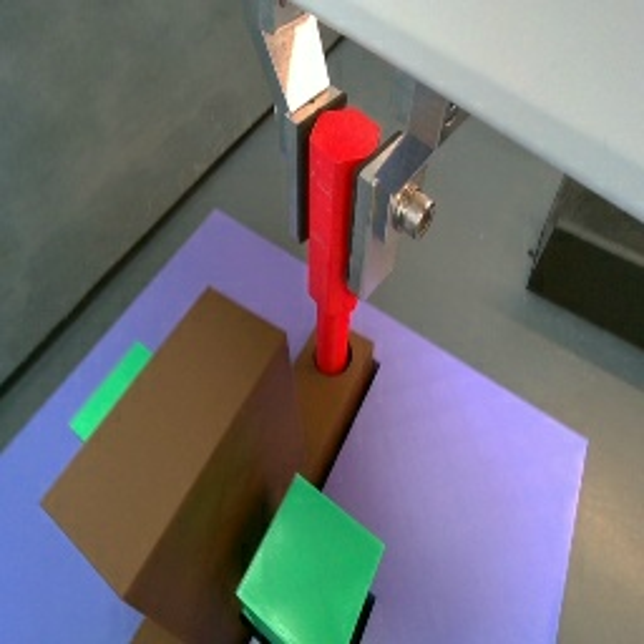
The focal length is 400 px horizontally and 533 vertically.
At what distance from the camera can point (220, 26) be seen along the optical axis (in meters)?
0.364

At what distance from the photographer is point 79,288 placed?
0.281 m

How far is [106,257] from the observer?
294mm

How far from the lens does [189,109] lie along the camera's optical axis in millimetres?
342

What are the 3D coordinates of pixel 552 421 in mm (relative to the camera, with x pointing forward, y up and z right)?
(187, -35, 114)

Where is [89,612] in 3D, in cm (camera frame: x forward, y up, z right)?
(14.8, -8.2, -8.5)

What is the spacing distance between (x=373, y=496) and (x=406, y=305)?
14.3cm

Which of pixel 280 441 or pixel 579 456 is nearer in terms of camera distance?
pixel 280 441

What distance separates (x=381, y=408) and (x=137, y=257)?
0.221 m

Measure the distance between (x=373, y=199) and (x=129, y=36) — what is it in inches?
11.65

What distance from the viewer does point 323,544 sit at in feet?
0.369

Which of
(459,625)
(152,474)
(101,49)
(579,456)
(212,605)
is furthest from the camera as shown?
(101,49)

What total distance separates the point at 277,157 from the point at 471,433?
0.878 ft

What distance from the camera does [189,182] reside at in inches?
13.36

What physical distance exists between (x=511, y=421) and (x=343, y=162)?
13.2 cm

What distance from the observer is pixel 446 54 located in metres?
0.068

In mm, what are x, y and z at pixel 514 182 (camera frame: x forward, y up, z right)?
(356, 97, 182)

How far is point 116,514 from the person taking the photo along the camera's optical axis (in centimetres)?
8.5

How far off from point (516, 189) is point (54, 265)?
0.377m

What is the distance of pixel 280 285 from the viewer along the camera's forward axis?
8.83 inches

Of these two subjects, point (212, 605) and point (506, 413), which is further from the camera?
point (506, 413)

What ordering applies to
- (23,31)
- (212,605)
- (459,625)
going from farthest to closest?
(23,31), (459,625), (212,605)

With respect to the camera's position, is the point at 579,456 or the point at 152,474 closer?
the point at 152,474
